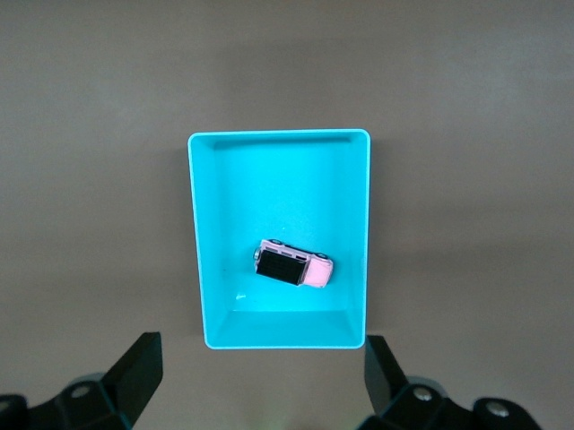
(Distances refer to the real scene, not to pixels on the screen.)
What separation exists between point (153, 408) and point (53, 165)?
1.521ft

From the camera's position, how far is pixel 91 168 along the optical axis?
1.817 feet

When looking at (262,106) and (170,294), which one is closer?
(262,106)

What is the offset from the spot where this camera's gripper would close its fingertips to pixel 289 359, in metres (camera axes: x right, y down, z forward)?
(0.011, 0.192, 0.443)

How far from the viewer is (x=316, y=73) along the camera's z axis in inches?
20.19

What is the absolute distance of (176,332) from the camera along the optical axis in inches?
23.87

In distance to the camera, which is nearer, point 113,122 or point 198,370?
point 113,122

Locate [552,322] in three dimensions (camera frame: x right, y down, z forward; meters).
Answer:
(0.442, 0.179, 0.576)

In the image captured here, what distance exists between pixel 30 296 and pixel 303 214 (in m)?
0.501

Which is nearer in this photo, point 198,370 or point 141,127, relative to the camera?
point 141,127

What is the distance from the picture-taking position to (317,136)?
51.5 cm

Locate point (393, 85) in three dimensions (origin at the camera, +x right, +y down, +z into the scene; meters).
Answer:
(0.154, -0.194, 0.512)

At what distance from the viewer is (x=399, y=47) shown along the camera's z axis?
1.644 ft

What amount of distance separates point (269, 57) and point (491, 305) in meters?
0.534

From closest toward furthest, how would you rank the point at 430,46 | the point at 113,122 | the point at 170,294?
1. the point at 430,46
2. the point at 113,122
3. the point at 170,294

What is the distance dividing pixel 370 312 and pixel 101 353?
484 millimetres

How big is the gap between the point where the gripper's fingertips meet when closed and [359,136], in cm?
35.3

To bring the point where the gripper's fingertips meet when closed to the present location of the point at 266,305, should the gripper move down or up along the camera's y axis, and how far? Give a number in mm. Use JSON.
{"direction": "down", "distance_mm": 93}

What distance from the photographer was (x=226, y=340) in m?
0.522

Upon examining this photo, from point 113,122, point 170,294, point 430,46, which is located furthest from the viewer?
point 170,294

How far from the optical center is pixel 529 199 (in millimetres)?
538

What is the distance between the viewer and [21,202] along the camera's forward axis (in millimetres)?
569

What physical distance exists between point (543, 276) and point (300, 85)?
49.6 centimetres

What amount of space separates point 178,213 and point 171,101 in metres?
0.175

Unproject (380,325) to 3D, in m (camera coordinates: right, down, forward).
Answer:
(0.156, 0.186, 0.589)

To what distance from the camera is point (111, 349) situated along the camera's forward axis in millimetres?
618

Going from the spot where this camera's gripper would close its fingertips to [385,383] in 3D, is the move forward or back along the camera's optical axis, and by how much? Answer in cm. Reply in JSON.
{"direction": "back", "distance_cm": 4.7}
